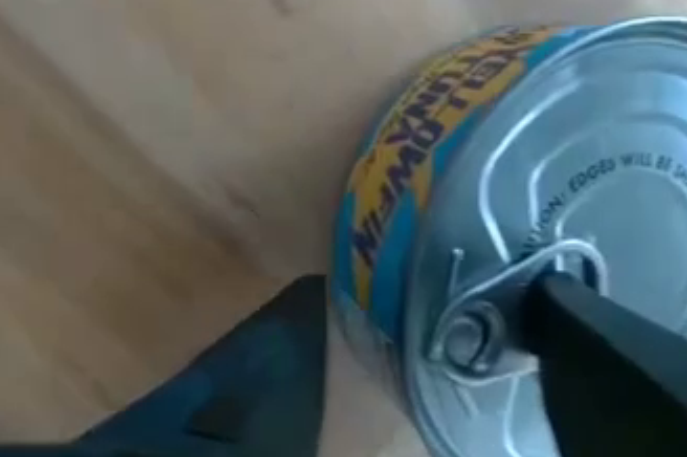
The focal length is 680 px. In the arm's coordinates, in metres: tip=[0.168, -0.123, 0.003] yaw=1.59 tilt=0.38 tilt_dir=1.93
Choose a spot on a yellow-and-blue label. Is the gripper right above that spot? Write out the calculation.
Yellow-and-blue label: at (409, 151)
Where the gripper would land: (441, 303)
Offset right in the picture ≈ -0.007 m
Offset up in the picture ≈ 0.026 m
Picture right, in the arm's axes = (cos(yaw), sin(yaw)) = (cos(1.59), sin(1.59)) = (-0.019, 1.000)
Picture up, in the arm's axes = (-sin(yaw), cos(yaw)) = (-1.000, -0.019)
Move = offset right × picture right + offset up × picture up = -0.007 × (-0.019, 1.000) + 0.026 × (-1.000, -0.019) = (-0.026, -0.007) m
Goal = tip + move = (0.168, -0.123) + (-0.026, -0.007) = (0.142, -0.130) m
Length of the move = √((-0.026)² + (-0.007)²) = 0.027 m
Lined up (within 0.02 m)? 0.027 ≥ 0.02, so no
